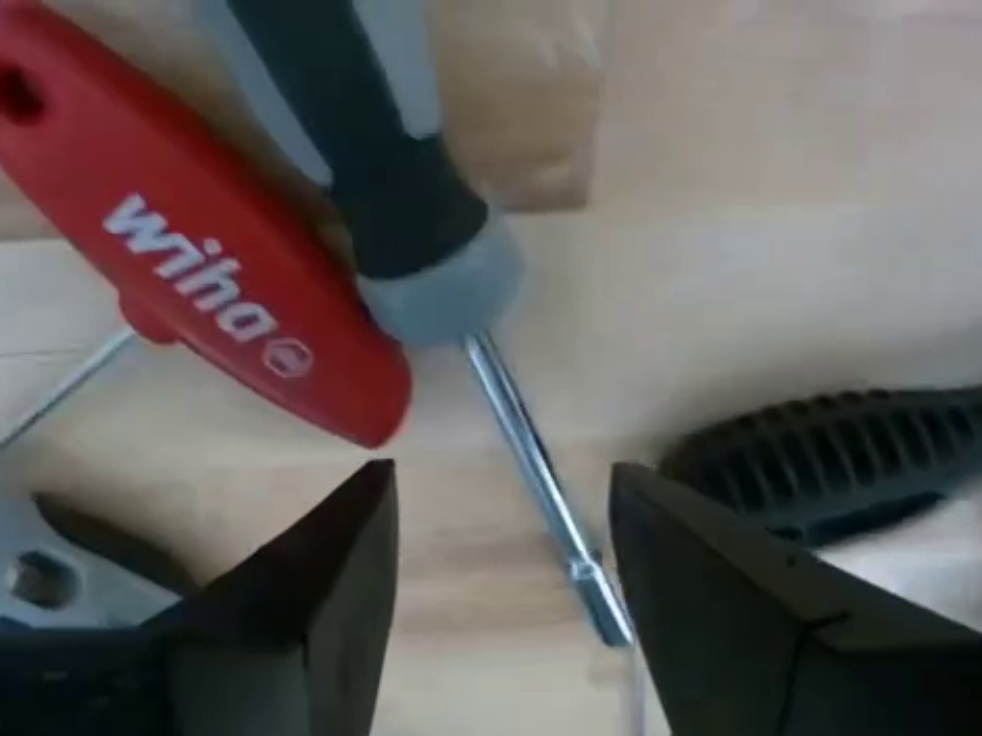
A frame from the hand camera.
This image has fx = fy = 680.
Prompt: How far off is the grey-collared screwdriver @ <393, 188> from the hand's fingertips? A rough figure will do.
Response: approximately 5 centimetres

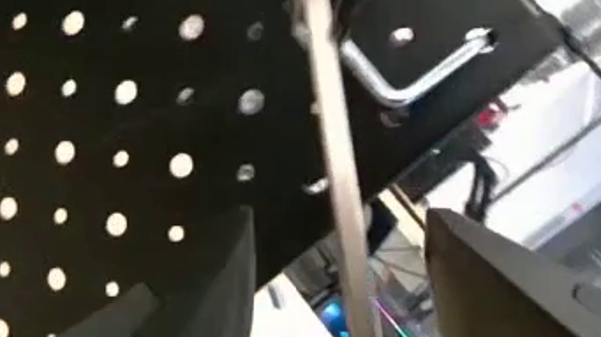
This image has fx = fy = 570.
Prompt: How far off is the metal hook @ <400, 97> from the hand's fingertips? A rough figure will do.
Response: approximately 5 centimetres

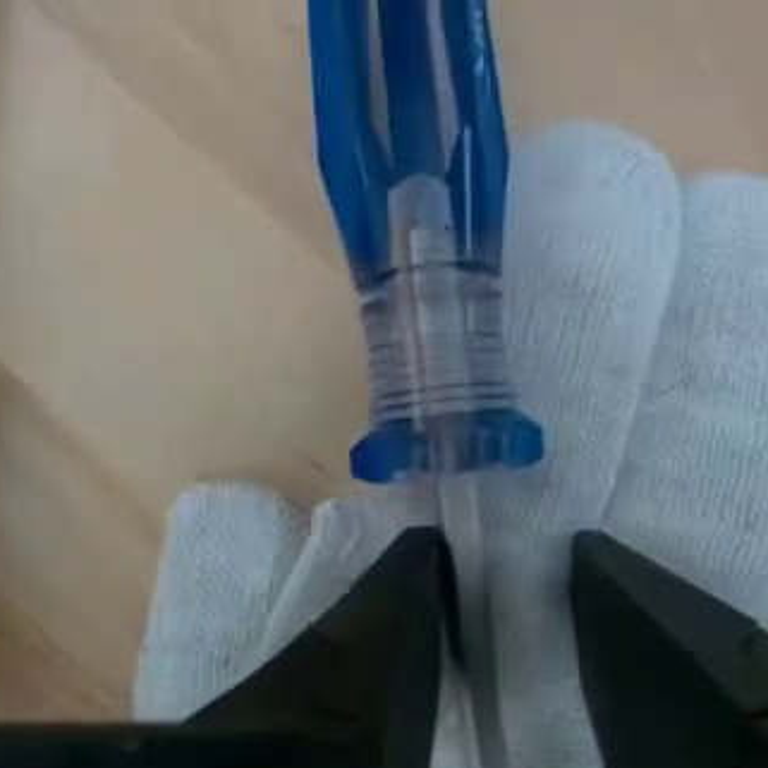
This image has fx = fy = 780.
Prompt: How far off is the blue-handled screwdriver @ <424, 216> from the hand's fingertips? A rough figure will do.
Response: approximately 5 centimetres

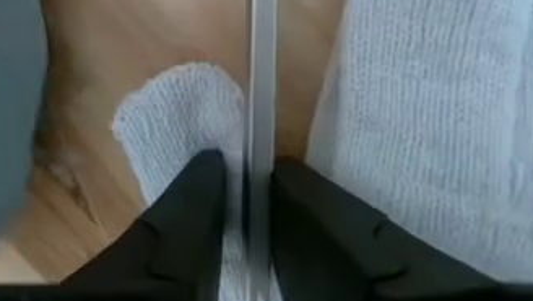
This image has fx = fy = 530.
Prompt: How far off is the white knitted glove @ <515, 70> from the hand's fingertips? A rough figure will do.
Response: approximately 5 centimetres

